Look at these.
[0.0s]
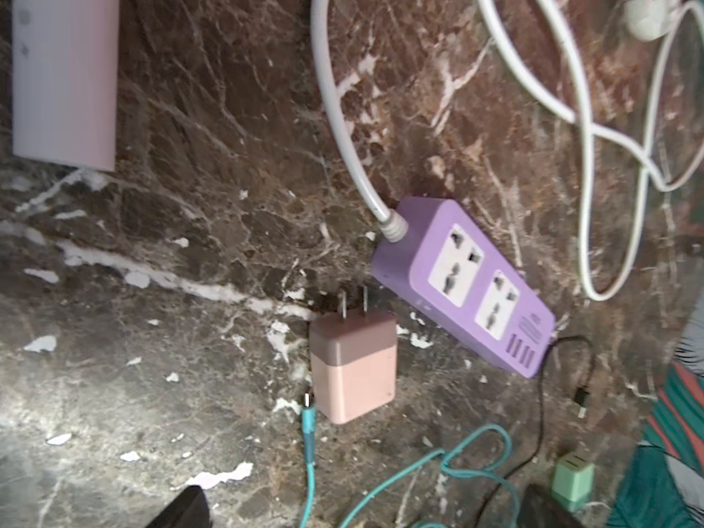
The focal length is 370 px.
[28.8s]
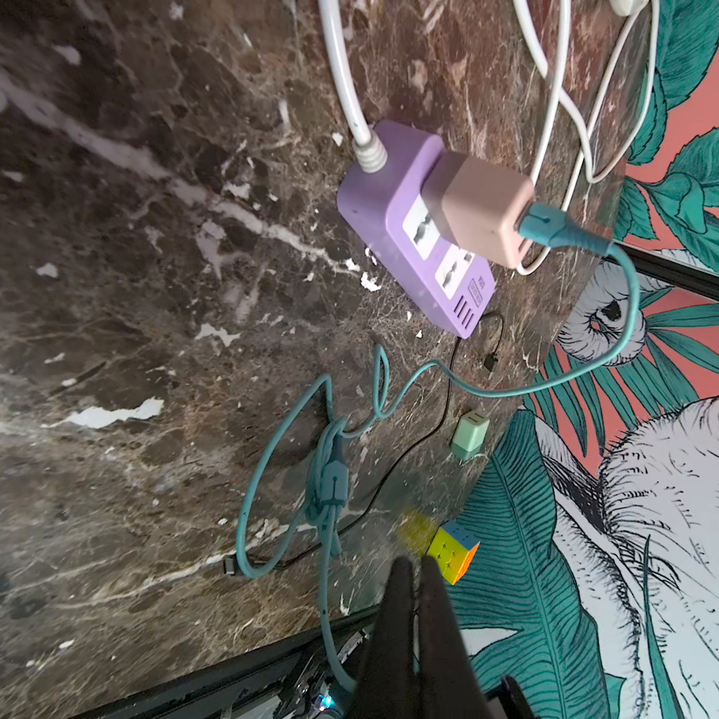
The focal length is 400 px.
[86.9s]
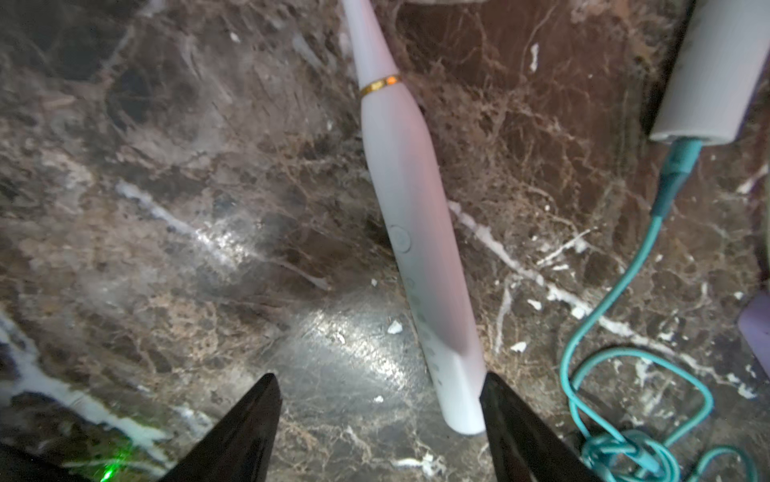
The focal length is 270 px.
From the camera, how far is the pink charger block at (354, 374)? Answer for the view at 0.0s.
179 mm
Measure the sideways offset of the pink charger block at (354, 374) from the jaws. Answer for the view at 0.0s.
3 mm to the left
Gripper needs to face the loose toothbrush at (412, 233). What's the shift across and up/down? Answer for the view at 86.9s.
12 mm to the right, 46 mm up
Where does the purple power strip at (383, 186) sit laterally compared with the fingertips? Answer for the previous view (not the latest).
13 mm to the left
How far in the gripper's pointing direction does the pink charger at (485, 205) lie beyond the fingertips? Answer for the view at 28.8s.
116 mm
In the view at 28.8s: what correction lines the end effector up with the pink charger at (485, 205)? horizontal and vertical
30 mm to the right, 62 mm up
